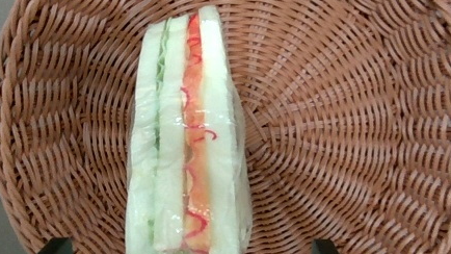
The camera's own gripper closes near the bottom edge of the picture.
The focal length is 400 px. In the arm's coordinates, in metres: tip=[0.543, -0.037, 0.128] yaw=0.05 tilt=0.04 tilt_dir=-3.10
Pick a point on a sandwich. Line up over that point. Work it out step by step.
Sandwich: at (186, 162)
Where the gripper would land: (196, 241)
Offset right in the image ≈ -0.007 m
Offset up in the image ≈ 0.027 m
Image right, in the arm's axes = (cos(yaw), sin(yaw)) = (cos(0.05), sin(0.05)) = (0.999, 0.050)
Image up, in the arm's axes = (-sin(yaw), cos(yaw)) = (-0.050, 0.999)
Move = offset right × image right + offset up × image up = -0.007 × (0.999, 0.050) + 0.027 × (-0.050, 0.999) = (-0.008, 0.027) m
New position = tip + move = (0.543, -0.037) + (-0.008, 0.027) = (0.535, -0.010) m
Distance to move = √((-0.008)² + 0.027²) = 0.028 m
Lined up already (within 0.02 m)? 0.028 ≥ 0.02, so no
